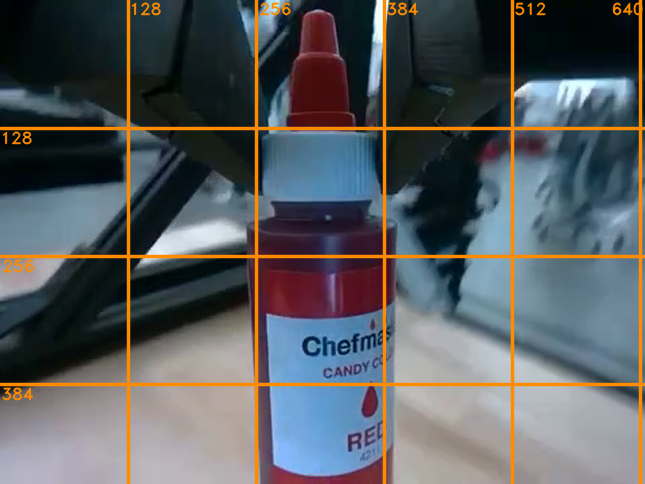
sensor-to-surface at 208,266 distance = 34.2 centimetres
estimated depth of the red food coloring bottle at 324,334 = 9.8 centimetres
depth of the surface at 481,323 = 32.3 centimetres
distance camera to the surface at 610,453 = 20.6 centimetres
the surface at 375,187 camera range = 10.0 centimetres
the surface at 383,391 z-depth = 10.6 centimetres
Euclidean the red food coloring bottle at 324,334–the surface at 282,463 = 3.5 centimetres
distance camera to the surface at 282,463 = 10.5 centimetres
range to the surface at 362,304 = 9.9 centimetres
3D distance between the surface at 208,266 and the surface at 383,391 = 25.7 centimetres
